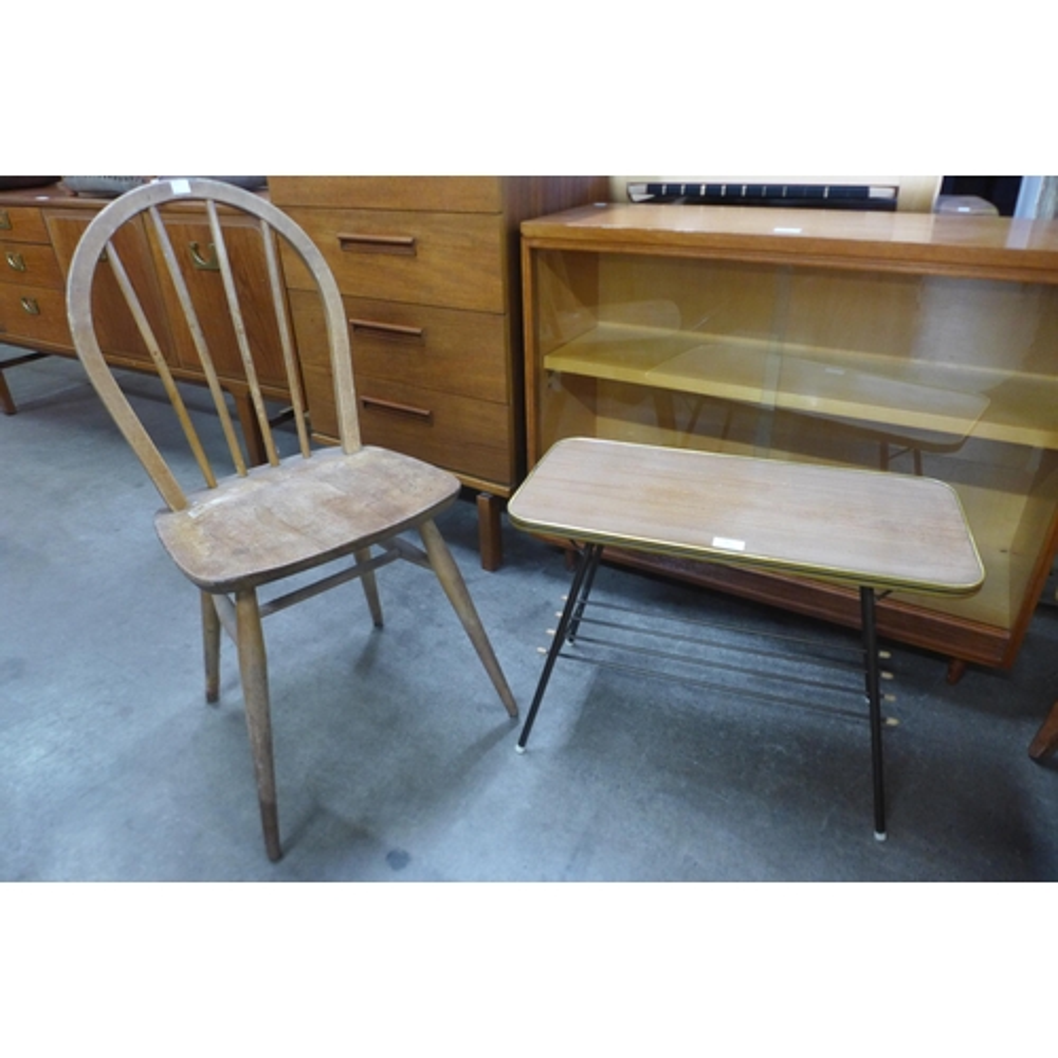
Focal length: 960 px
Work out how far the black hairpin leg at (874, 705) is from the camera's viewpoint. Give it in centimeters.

~123.7 centimeters

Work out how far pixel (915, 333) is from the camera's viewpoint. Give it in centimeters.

~150.9 centimeters

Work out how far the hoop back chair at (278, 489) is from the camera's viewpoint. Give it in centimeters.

~137.7 centimeters

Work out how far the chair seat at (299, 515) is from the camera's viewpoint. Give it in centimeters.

~130.5 centimeters

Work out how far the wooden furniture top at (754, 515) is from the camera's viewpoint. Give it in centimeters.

~122.5 centimeters

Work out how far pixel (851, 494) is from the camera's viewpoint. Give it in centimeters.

~126.3 centimeters

